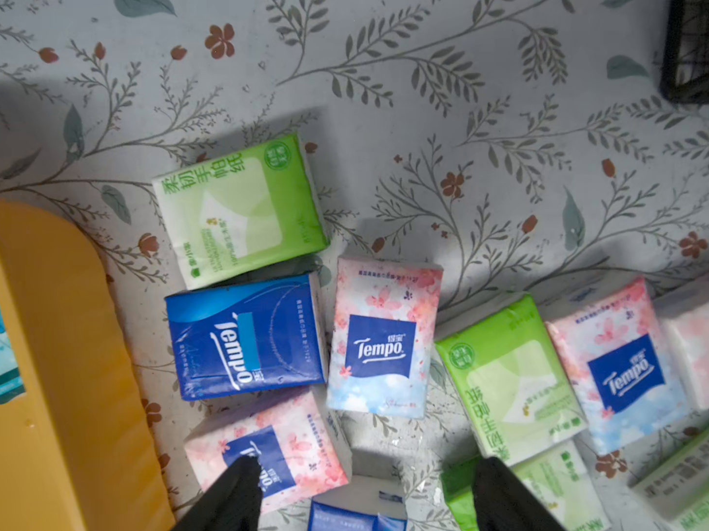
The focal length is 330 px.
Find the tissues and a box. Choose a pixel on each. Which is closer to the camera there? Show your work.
Tissues: pixel (381, 339), depth ≈ 16.6 cm
Box: pixel (68, 329), depth ≈ 14.6 cm
Comparison: 14.6 < 16.6
Answer: box
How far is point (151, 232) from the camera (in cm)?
18.6
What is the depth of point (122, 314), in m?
0.190
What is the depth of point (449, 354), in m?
0.167
